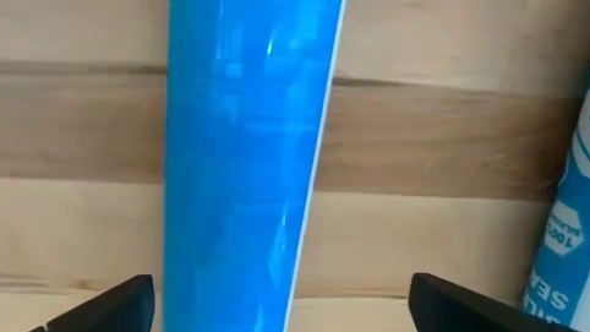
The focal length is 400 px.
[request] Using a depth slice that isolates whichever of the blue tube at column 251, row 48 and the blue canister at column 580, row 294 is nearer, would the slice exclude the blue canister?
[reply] yes
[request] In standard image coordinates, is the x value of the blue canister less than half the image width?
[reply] no
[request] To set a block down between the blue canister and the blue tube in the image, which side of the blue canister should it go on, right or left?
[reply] left
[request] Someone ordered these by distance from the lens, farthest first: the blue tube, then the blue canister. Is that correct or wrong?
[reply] wrong
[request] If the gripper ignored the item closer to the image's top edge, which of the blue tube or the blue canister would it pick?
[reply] the blue canister
